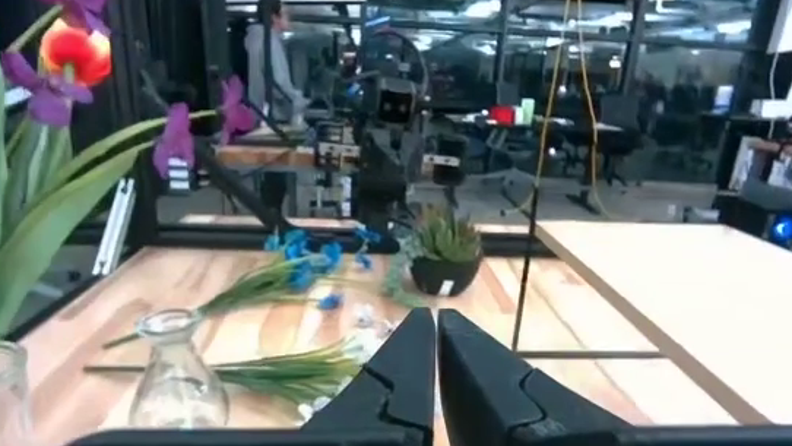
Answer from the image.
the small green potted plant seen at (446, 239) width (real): 81 mm
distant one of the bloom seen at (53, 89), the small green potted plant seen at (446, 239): the small green potted plant
